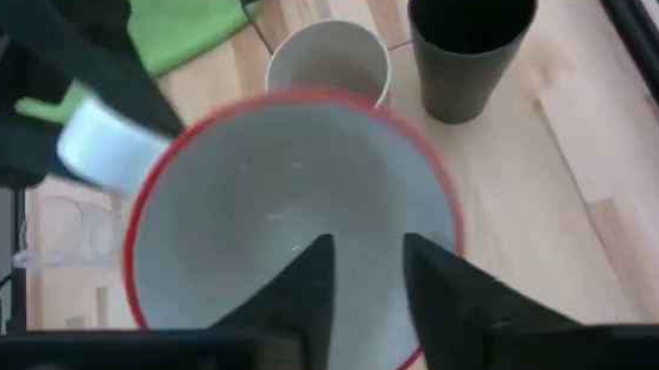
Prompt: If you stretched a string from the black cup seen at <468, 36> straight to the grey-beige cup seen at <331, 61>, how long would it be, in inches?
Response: 4.5 in

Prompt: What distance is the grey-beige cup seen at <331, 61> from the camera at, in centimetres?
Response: 29.1 cm

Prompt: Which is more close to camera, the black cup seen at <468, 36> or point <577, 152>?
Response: The black cup seen at <468, 36>

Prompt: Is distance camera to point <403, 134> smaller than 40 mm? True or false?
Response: False

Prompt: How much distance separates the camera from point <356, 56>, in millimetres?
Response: 282 mm

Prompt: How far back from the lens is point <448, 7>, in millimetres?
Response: 280 mm

